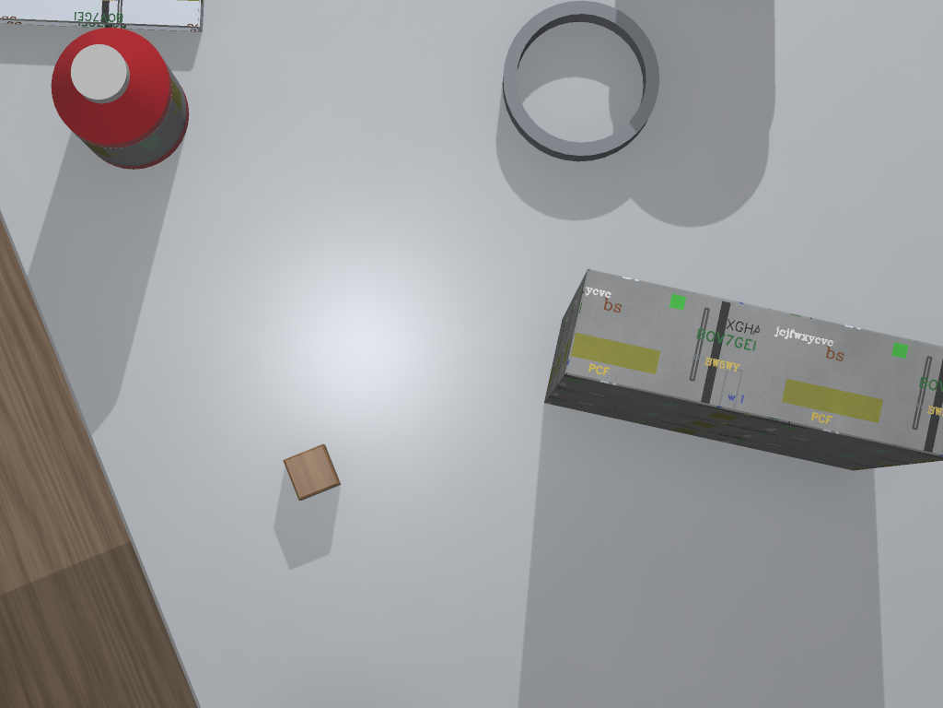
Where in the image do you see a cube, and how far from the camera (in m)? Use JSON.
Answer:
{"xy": [311, 472], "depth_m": 1.444}

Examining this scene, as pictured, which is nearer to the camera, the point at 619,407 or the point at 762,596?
the point at 619,407

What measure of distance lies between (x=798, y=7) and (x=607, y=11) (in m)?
0.118

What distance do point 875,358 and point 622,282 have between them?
123mm

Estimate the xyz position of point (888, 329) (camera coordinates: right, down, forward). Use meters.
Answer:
(0.247, -0.014, 1.476)

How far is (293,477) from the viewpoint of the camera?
1.444m

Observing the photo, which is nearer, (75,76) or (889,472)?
(75,76)

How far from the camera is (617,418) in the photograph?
1.459 m

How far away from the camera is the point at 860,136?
4.865ft

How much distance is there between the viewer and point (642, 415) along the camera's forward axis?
1372 mm

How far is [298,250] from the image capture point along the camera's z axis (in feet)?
4.848

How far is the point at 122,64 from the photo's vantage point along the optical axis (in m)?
1.339

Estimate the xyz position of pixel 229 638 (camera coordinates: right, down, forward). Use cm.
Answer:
(-14.2, 16.7, 146.3)

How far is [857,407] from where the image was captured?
1166mm

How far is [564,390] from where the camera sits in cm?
129.8

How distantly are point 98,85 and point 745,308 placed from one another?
0.390 m

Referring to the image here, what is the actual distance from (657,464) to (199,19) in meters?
0.376
